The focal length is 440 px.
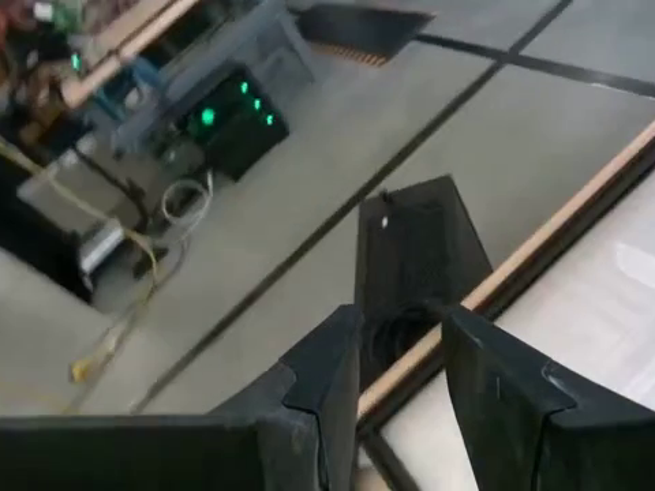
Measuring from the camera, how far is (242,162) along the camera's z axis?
2.660 metres

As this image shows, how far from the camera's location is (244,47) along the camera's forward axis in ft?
8.860

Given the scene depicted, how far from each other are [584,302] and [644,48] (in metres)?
1.789

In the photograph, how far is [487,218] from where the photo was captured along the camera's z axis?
5.186 ft

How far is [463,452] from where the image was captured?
41.7 cm

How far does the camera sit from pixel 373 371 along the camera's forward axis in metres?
0.796

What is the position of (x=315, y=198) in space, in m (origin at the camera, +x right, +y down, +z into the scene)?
(-0.053, -0.231, 2.188)

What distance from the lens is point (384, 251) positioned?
97.4 centimetres

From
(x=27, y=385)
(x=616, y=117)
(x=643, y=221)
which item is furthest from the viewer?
(x=27, y=385)

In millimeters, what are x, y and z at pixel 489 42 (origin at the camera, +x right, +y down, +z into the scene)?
(829, -1038, 2205)

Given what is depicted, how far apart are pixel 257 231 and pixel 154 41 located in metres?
1.229

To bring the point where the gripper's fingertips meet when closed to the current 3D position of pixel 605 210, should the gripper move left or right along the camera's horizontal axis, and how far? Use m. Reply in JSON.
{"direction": "right", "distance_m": 0.300}

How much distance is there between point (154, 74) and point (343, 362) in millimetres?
2771

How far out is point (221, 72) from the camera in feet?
8.169

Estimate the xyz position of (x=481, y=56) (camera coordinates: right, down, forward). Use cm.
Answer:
(77.2, -95.0, 216.8)

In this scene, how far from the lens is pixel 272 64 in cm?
304.6

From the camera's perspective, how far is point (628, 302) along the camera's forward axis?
416mm

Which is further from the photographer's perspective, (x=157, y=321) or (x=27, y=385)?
(x=27, y=385)

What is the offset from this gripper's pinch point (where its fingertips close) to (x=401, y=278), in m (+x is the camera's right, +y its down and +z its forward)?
(0.136, 0.049, 0.794)

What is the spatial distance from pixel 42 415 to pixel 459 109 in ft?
8.194

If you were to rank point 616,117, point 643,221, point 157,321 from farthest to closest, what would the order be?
point 157,321, point 616,117, point 643,221

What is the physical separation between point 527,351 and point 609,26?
7.673 ft

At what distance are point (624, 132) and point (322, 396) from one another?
5.964 feet

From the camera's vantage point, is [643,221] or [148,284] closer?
[643,221]

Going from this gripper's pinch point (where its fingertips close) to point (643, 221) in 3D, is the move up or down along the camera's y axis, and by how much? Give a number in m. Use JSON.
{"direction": "up", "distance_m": 0.046}

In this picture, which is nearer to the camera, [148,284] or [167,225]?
[148,284]

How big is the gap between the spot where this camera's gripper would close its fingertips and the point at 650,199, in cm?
49.6
